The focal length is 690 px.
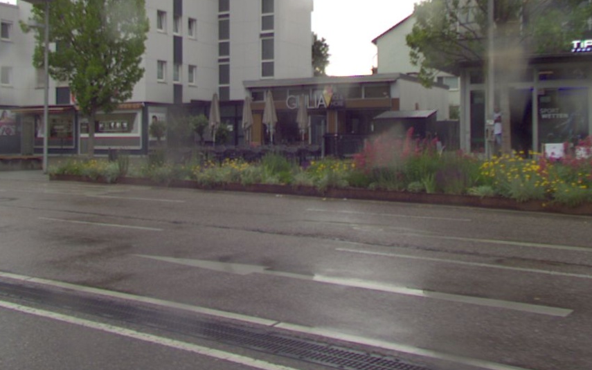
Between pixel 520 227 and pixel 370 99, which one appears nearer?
pixel 520 227

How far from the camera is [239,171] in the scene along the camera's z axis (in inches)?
643

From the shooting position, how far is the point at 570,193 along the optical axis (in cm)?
1130

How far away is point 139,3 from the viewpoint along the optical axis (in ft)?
83.5

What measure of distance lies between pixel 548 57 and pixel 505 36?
3.54m

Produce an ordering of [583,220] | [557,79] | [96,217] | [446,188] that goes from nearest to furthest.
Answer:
[583,220], [96,217], [446,188], [557,79]

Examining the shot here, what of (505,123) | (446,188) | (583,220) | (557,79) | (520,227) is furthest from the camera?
(557,79)

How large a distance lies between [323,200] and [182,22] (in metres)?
28.3

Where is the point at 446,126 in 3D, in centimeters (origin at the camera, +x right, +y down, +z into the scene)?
(774, -299, 3621)

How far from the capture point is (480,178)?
515 inches

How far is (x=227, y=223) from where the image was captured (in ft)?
34.9

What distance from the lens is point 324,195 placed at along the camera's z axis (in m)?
14.5

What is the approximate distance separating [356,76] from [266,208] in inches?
896

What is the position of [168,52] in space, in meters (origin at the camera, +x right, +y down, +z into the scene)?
(-7.30, -7.36, 38.56)

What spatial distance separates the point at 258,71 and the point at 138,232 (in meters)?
32.7

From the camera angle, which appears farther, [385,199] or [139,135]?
[139,135]

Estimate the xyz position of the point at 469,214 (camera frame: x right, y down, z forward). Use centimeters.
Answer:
(282, 44, 1161)

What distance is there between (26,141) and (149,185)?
2737 centimetres

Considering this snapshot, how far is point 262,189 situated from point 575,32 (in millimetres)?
9040

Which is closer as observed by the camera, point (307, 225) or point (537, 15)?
point (307, 225)

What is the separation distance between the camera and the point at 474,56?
784 inches

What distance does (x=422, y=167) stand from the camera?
1380cm

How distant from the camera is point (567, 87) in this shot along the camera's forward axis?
21872 mm
